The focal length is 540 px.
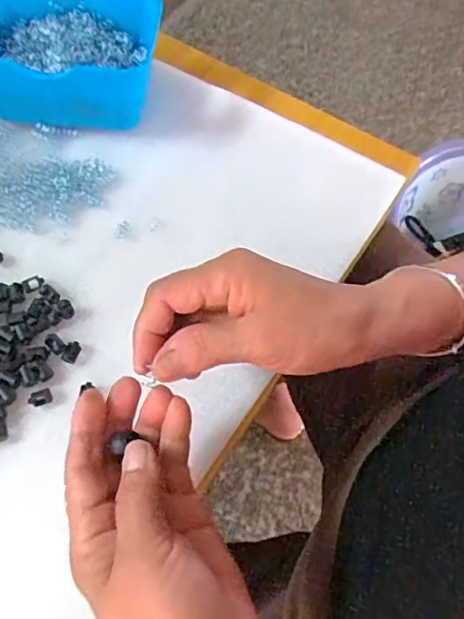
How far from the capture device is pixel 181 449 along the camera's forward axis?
27.9 centimetres

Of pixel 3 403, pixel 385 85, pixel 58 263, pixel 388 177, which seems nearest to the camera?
pixel 3 403

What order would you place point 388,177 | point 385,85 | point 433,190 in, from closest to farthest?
point 388,177
point 433,190
point 385,85

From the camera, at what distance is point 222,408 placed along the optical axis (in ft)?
1.15

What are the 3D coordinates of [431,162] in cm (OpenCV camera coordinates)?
(27.0, -20.0, 73.5)

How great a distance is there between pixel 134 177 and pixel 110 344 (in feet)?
0.46

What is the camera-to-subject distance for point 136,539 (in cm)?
23.8

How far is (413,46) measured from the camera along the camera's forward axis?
1.19 meters

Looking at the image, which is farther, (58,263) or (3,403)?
(58,263)

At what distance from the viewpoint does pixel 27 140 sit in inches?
17.21

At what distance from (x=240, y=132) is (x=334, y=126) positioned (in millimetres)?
98

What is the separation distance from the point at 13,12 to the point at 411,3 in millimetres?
1067

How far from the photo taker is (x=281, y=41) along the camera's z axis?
1.19m

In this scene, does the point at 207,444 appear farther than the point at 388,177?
No

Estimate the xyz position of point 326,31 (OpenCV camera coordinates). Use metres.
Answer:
(0.209, -0.616, 1.193)

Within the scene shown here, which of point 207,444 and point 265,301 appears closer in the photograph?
point 265,301

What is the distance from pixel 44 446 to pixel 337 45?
113.8 centimetres

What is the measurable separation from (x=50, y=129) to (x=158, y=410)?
0.918ft

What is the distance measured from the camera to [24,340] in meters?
0.36

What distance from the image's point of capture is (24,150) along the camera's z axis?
431 mm

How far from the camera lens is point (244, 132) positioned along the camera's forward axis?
1.445 ft

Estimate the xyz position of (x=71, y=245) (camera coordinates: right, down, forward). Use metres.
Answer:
(-0.120, -0.048, 0.398)

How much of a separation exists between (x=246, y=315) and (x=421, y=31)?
46.74 inches
